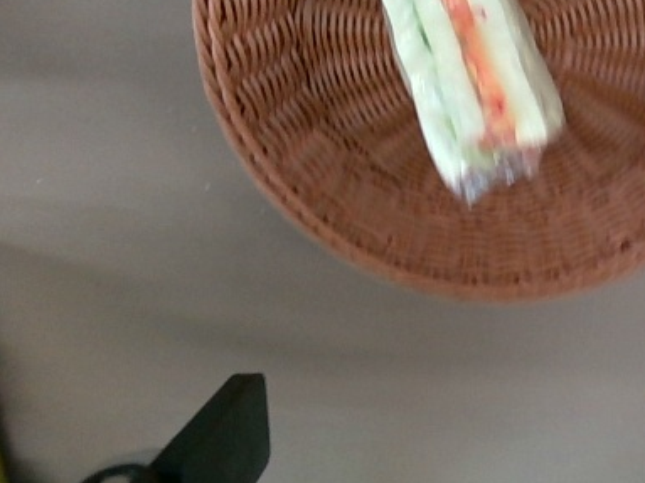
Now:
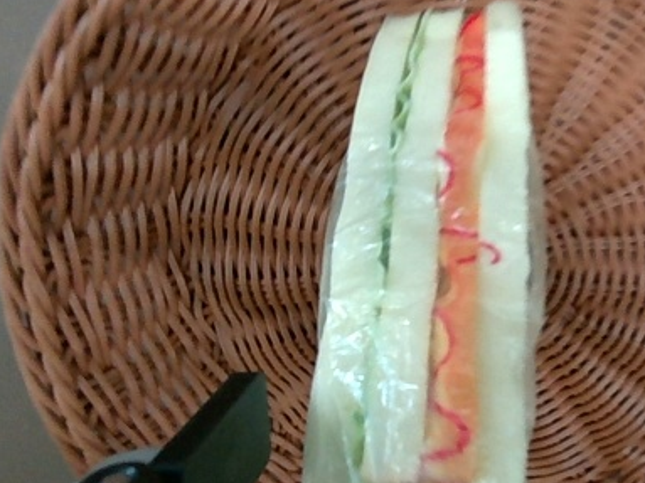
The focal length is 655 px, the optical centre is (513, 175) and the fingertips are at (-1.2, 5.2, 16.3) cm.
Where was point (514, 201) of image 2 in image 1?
out of view
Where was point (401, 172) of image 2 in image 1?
out of view
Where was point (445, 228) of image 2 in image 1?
[449, 11]
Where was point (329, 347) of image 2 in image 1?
[419, 99]
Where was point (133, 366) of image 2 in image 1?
[336, 191]
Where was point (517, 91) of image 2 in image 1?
out of view
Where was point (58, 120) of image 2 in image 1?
[226, 63]
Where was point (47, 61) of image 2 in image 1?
[204, 32]
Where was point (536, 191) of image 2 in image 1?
out of view
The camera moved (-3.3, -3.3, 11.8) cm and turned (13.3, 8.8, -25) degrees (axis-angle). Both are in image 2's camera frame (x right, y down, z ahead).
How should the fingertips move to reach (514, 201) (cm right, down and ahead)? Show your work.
Same point in image 1: out of view, so can't triangulate
Depth ~ 16.8 cm
Right of the camera = (x - centre x) * depth / focal length = (514 - 513) * 16.8 / 655 = 0.0 cm
Down from the camera = (y - centre y) * depth / focal length = (201 - 175) * 16.8 / 655 = 0.7 cm
Offset = (right, down, depth) - fingertips = (0.0, 0.7, 16.8) - (-1.2, 5.2, 16.3) = (1.2, -4.5, 0.5) cm
Between the fingers? no
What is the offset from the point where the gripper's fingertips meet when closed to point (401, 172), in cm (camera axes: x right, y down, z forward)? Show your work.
Same point in image 1: out of view, so can't triangulate
Depth ~ 17.1 cm
Right of the camera = (x - centre x) * depth / focal length = (401 - 513) * 17.1 / 655 = -2.9 cm
Down from the camera = (y - centre y) * depth / focal length = (172 - 175) * 17.1 / 655 = -0.1 cm
Offset = (right, down, depth) - fingertips = (-2.9, -0.1, 17.1) - (-1.2, 5.2, 16.3) = (-1.7, -5.3, 0.8) cm
Between the fingers? no
